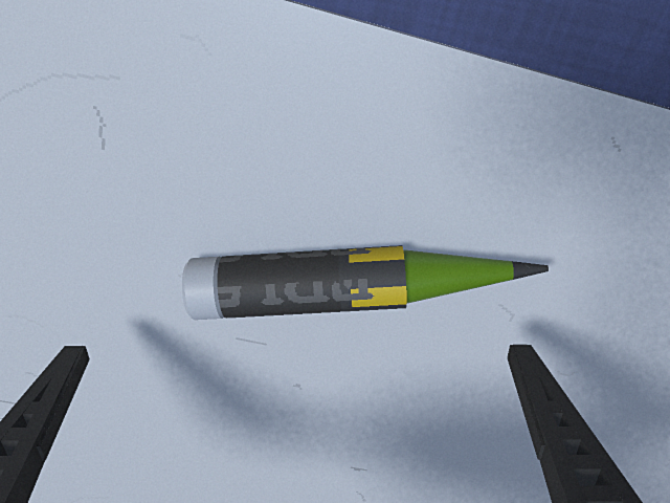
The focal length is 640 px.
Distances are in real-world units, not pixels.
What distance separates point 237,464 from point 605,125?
16.2 centimetres

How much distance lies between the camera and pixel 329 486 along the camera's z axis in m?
0.232

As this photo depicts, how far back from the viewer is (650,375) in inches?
7.70

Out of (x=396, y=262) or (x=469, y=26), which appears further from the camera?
(x=396, y=262)

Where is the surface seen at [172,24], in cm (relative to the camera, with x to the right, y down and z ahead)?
(-3.4, -4.7, 13.3)

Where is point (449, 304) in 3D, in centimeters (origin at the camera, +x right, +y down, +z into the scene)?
(3.2, 1.5, 17.9)

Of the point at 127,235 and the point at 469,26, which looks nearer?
the point at 469,26

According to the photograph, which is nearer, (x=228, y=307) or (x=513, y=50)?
(x=513, y=50)

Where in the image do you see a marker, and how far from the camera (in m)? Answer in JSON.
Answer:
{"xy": [334, 281], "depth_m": 0.156}

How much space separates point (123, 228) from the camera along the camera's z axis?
0.164m

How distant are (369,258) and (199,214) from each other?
4.4 centimetres

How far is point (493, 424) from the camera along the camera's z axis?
210mm

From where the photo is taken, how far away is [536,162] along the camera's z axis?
0.498 feet

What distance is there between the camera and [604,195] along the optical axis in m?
0.157

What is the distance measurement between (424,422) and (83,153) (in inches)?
5.23

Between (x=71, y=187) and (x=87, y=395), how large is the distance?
78mm

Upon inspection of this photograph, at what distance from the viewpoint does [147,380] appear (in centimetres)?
19.9

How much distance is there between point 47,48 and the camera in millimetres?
136
